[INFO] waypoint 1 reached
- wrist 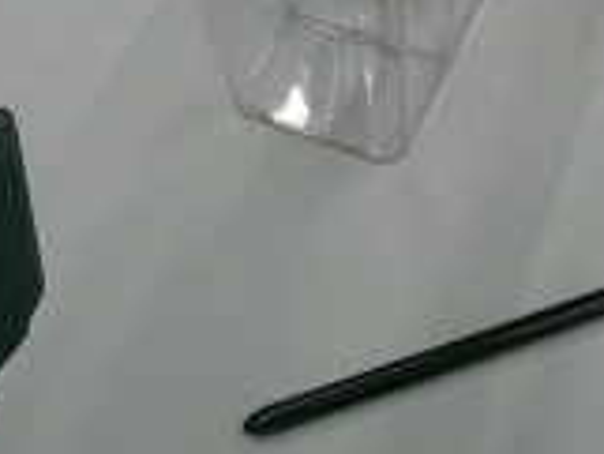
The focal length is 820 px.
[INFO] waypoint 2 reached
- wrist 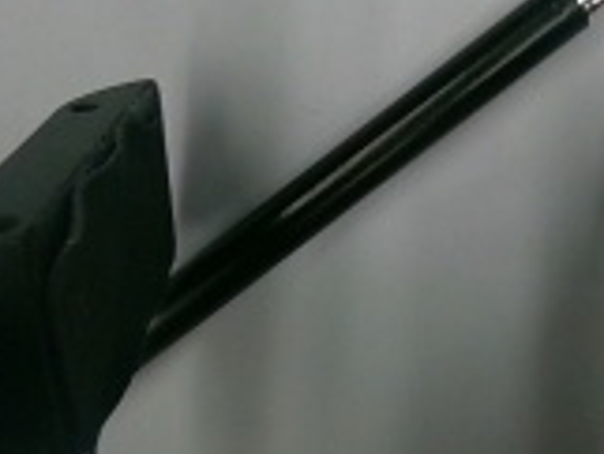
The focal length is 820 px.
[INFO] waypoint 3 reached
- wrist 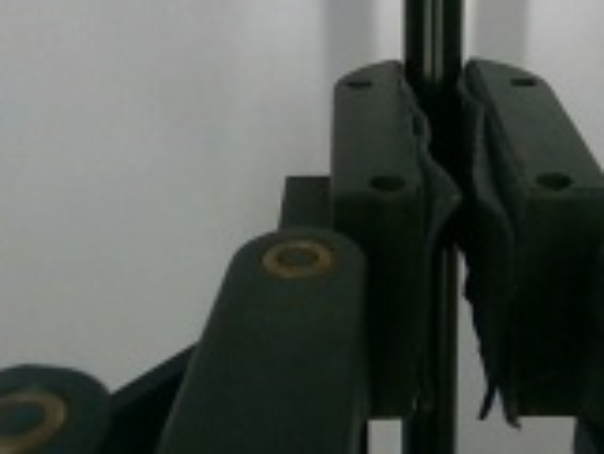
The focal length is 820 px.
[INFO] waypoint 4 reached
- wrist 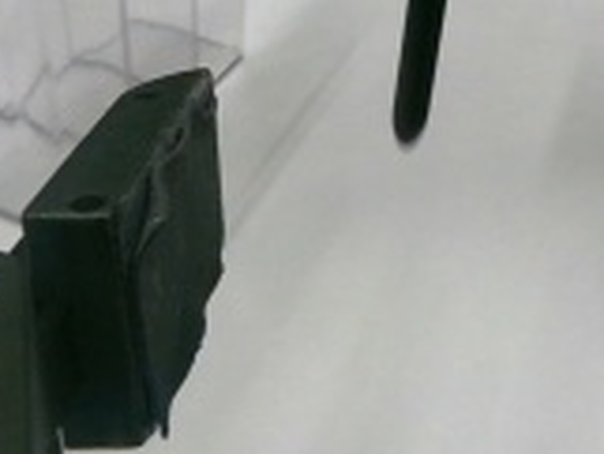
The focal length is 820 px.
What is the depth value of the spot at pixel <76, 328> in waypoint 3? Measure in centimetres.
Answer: 13.9 cm
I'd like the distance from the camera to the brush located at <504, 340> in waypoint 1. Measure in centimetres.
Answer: 21.8 cm
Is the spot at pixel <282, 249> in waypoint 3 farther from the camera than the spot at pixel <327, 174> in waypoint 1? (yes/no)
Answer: No
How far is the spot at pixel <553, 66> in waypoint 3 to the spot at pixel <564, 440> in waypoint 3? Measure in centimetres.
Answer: 6.2 cm
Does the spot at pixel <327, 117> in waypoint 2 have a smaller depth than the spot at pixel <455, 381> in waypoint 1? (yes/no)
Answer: Yes
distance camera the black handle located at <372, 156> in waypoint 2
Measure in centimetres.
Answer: 10.5 cm
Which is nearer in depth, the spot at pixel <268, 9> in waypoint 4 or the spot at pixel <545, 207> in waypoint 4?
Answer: The spot at pixel <545, 207> in waypoint 4
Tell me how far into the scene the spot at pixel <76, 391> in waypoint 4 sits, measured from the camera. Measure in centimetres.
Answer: 8.3 cm
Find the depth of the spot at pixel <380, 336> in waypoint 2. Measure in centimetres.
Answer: 11.3 cm
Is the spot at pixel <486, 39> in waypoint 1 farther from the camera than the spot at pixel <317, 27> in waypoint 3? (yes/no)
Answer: Yes
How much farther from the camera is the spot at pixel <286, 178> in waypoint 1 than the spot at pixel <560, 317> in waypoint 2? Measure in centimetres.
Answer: 14.3 cm
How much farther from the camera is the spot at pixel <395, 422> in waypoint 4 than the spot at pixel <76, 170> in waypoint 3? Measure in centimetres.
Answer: 8.7 cm
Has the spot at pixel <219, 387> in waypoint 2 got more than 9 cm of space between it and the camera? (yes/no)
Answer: Yes
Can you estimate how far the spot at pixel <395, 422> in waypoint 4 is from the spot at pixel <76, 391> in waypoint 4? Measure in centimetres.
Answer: 15.2 cm
